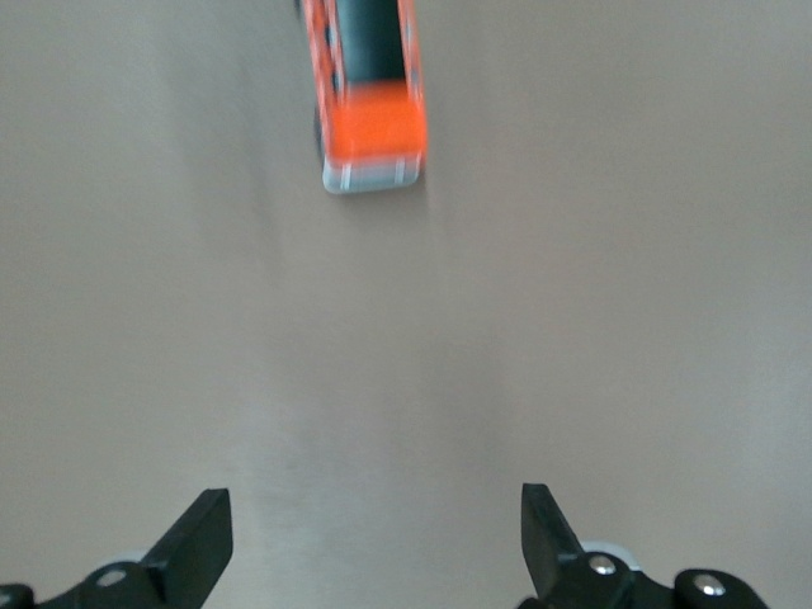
Q1. camera to the bus at (366, 95) distance pls
Answer in centimetres. A rough figure will do. Number only.
A1. 21

Q2. Measure the sideways offset of the bus at (366, 95) from the jaws. Answer in centimetres. A rough figure will do.
A2. left: 1

